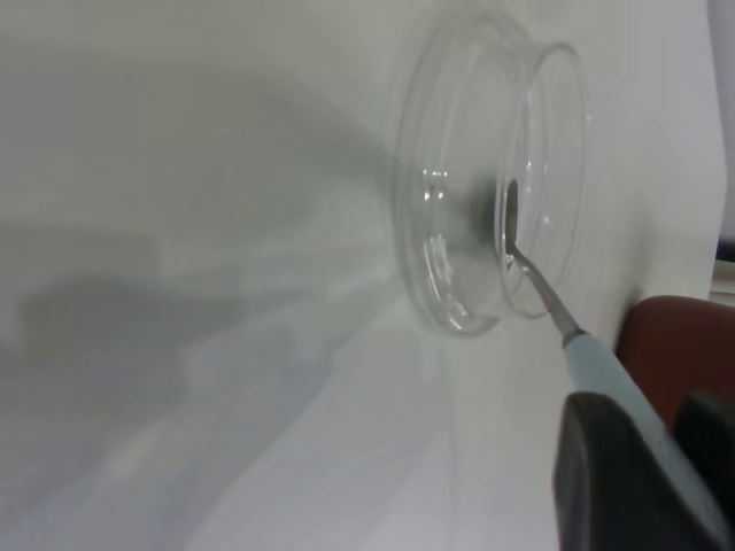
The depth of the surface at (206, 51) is 11.8 cm.
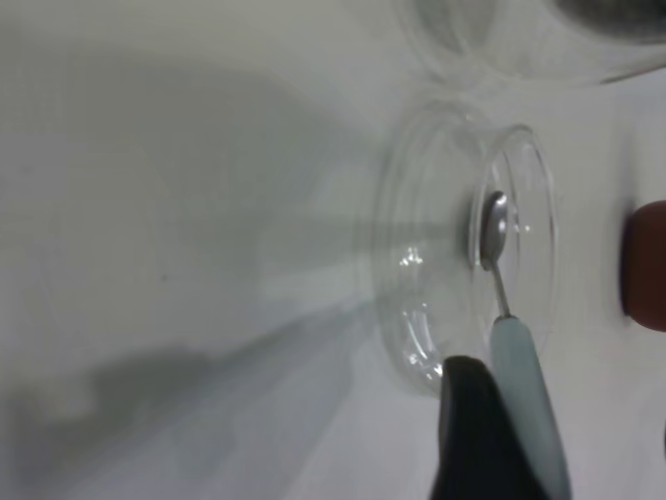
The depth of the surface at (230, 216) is 12.7 cm.
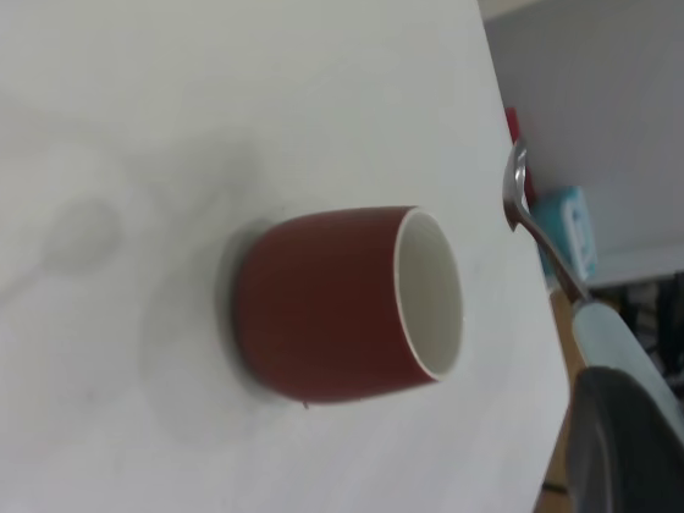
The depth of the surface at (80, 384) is 27.4 cm.
